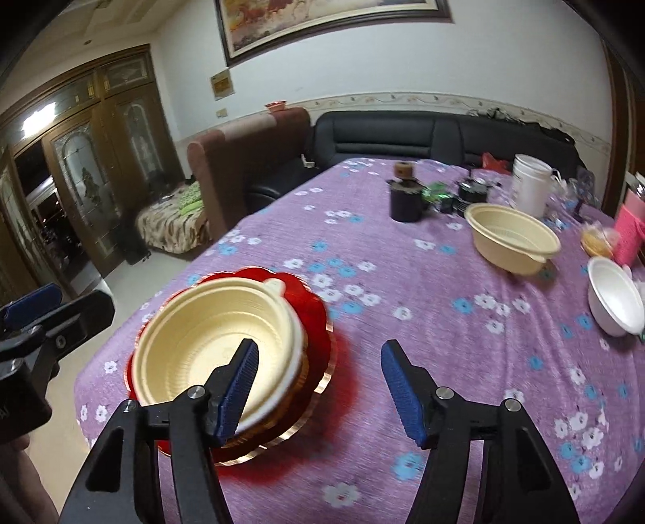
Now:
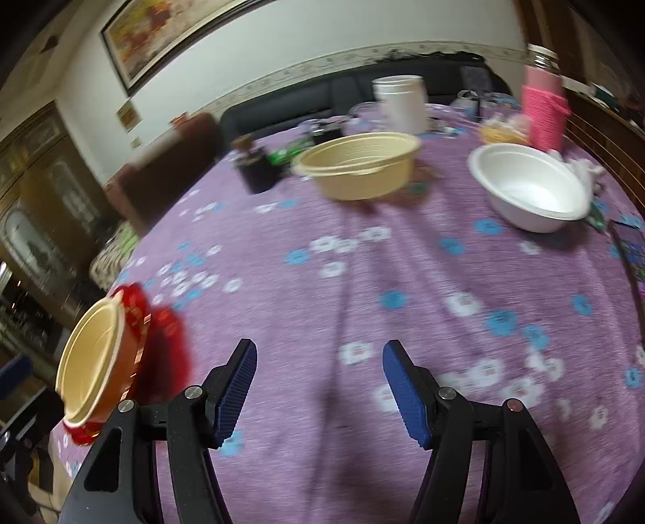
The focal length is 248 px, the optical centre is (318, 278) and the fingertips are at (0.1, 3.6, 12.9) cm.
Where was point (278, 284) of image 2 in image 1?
[452, 327]
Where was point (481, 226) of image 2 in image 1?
[581, 320]
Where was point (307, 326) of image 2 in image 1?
[480, 370]
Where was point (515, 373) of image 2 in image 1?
[592, 424]
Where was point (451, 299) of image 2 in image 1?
[572, 371]
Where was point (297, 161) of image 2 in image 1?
[468, 214]
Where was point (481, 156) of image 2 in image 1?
[593, 266]
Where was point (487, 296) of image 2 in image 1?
[585, 373]
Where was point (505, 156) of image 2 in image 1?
[605, 270]
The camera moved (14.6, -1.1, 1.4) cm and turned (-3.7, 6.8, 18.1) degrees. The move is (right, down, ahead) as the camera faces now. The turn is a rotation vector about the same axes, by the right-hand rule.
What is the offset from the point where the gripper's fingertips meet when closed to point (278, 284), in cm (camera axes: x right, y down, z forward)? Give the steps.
In image 1: (452, 327)
Lens distortion: too large to triangulate
Estimated depth ≈ 21.7 cm
Right of the camera = (x - centre x) · depth / focal length = (278 - 318) · 21.7 / 248 = -3.5 cm
Down from the camera = (y - centre y) · depth / focal length = (284 - 278) · 21.7 / 248 = 0.5 cm
Offset = (right, down, depth) - fingertips = (-3.5, 0.5, 21.7) - (0.1, 3.6, 12.9) = (-3.6, -3.1, 8.8) cm
Between the fingers? no
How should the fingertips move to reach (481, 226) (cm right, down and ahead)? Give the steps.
In image 1: (581, 320)
Lens distortion: too large to triangulate
Estimated depth ≈ 18.4 cm
Right of the camera ≈ 14.7 cm
Down from the camera ≈ -4.7 cm
Offset = (right, down, depth) - fingertips = (14.7, -4.7, 18.4) - (0.1, 3.6, 12.9) = (14.6, -8.3, 5.5) cm
Between the fingers? no
